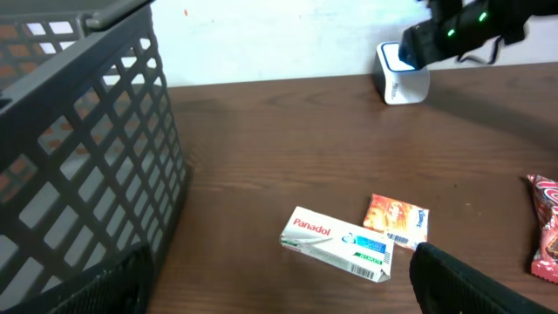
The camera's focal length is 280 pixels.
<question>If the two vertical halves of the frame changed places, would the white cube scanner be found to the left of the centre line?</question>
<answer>Yes.</answer>
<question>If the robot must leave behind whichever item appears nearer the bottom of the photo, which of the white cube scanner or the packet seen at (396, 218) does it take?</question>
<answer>The white cube scanner.</answer>
